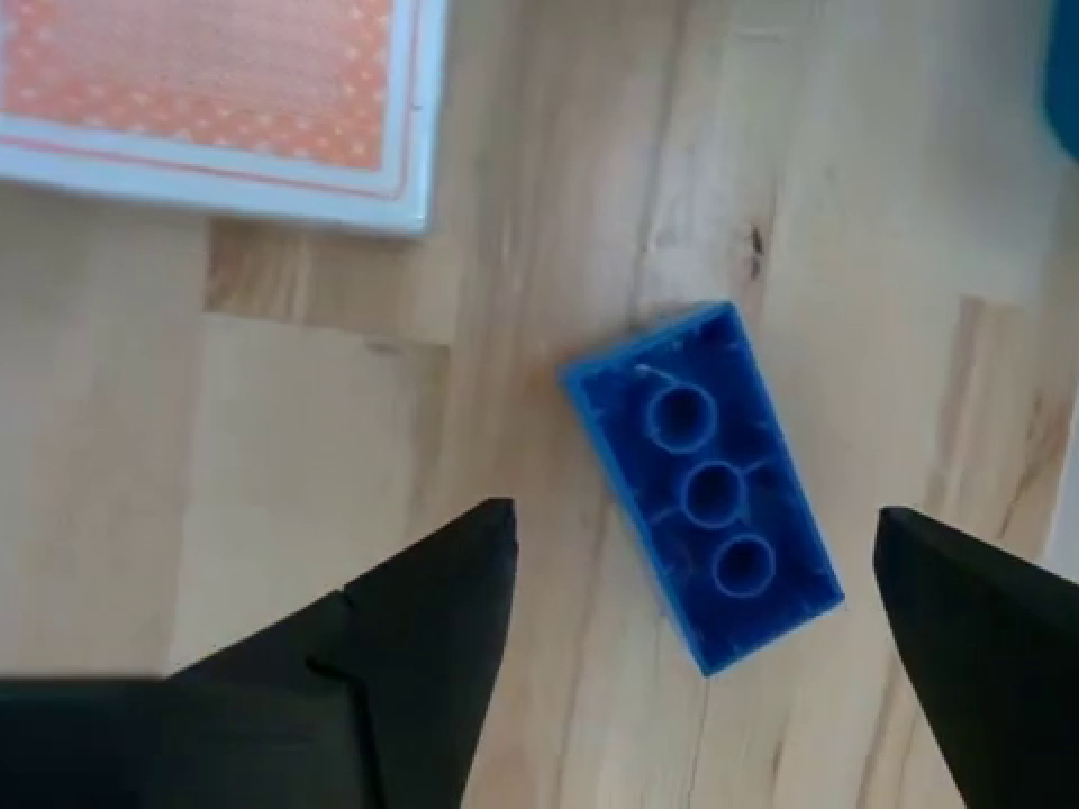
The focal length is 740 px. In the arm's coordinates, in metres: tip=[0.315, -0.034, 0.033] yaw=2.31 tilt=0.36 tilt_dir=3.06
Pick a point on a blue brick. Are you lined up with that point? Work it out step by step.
Blue brick: at (702, 488)
Spot straight below the gripper: (654, 492)
Offset right in the image ≈ 0.009 m
Offset up in the image ≈ 0.000 m
Image right, in the arm's axes = (cos(yaw), sin(yaw)) = (cos(2.31), sin(2.31)) = (-0.674, 0.739)
Image up, in the arm's axes = (-sin(yaw), cos(yaw)) = (-0.739, -0.674)
Move = offset right · image right + offset up · image up = 0.009 · (-0.674, 0.739) + 0.000 · (-0.739, -0.674) = (-0.006, 0.007) m
New position = tip + move = (0.315, -0.034) + (-0.006, 0.007) = (0.309, -0.027) m
Distance to move = √((-0.006)² + 0.007²) = 0.009 m
Lined up (within 0.02 m)? 0.009 < 0.02, so yes
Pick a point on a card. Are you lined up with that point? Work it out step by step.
Card: at (194, 102)
Spot straight below the gripper: (654, 492)
Offset right in the image ≈ -0.072 m
Offset up in the image ≈ 0.063 m
Image right, in the arm's axes = (cos(yaw), sin(yaw)) = (cos(2.31), sin(2.31)) = (-0.674, 0.739)
Image up, in the arm's axes = (-sin(yaw), cos(yaw)) = (-0.739, -0.674)
Move = offset right · image right + offset up · image up = -0.072 · (-0.674, 0.739) + 0.063 · (-0.739, -0.674) = (0.002, -0.096) m
New position = tip + move = (0.315, -0.034) + (0.002, -0.096) = (0.317, -0.130) m
Distance to move = √(0.002² + (-0.096)²) = 0.096 m
Lined up (within 0.02 m)? 0.096 ≥ 0.02, so no
